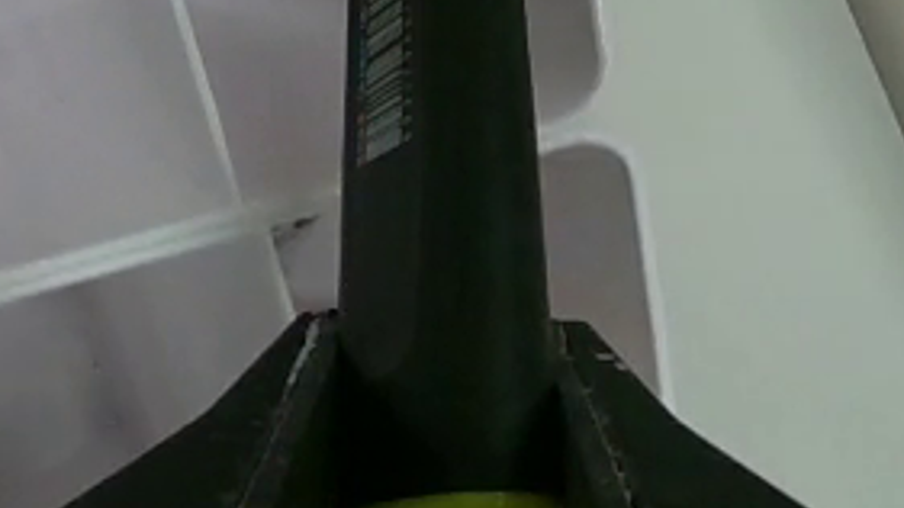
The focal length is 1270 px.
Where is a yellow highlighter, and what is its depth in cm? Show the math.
Location: (435, 104)
Endpoints: (345, 361), (551, 361)
Size in pixels = 551 - 345 = 206 px
Physical size ≈ 2.0 cm
Depth = focal length · physical size / size in pixels = 1270 · 2.0 / 206 = 12.3 cm
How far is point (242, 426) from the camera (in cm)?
10.4
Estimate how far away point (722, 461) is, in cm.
9.6
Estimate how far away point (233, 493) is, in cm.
9.0
